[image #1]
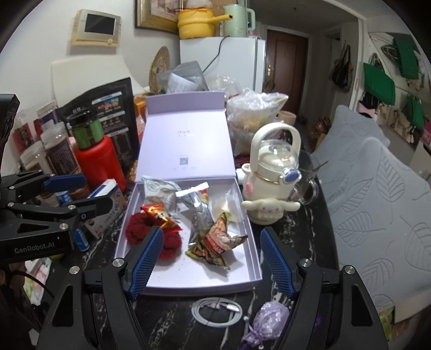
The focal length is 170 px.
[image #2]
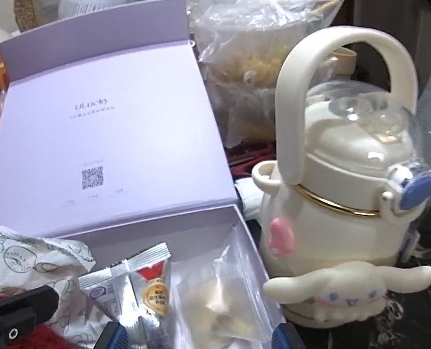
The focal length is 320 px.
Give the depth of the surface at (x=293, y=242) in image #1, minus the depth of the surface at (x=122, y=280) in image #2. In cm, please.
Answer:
10.3 centimeters.
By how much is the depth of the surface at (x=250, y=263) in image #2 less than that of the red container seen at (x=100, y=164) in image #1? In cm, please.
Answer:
9.5 centimeters.
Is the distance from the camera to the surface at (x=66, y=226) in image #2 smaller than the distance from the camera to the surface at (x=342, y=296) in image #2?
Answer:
No.
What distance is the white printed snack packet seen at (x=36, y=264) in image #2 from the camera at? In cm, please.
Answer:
About 18.9 centimeters.
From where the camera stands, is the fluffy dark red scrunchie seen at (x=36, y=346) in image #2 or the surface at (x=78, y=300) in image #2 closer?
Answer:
The fluffy dark red scrunchie seen at (x=36, y=346) in image #2.
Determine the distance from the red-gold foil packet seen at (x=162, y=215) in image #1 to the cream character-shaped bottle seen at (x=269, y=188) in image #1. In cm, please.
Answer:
About 18.0 centimeters.
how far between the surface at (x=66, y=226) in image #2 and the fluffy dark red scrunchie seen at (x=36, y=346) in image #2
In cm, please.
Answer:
About 9.7 centimeters.
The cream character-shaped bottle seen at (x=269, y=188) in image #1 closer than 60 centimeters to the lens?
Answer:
Yes.
